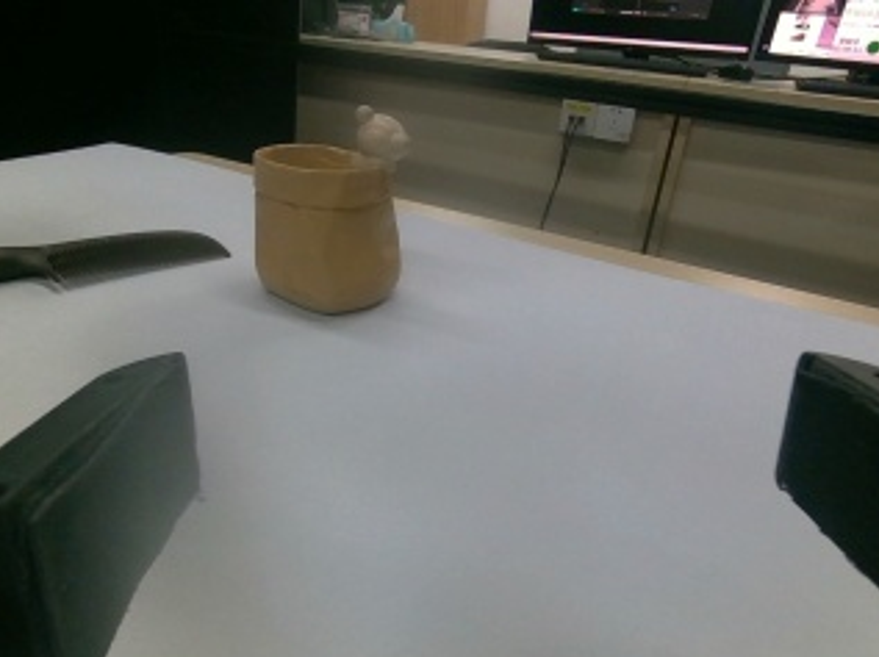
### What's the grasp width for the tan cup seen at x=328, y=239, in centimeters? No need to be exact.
Approximately 8 centimeters.

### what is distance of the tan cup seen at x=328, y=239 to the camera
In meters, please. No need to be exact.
Approximately 0.31 meters.

